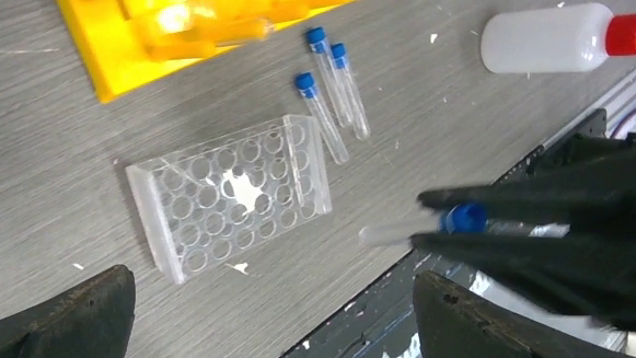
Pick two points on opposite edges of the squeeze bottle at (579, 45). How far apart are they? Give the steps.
True size ≈ 6.0 cm
Edges: (571, 5), (585, 71)
Apparent size = sqrt((585 - 571)^2 + (71 - 5)^2) = 67 px
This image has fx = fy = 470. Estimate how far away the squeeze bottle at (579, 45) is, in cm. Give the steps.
Distance from the camera = focal length * true size / apparent size = 470 * 6.0 / 67 = 42.1 cm
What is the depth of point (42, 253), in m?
0.282
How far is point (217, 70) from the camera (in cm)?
32.2
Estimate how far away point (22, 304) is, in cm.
28.2
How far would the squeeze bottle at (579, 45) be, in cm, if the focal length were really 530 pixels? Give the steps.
Distance from the camera = focal length * true size / apparent size = 530 * 6.0 / 67 = 47.5 cm
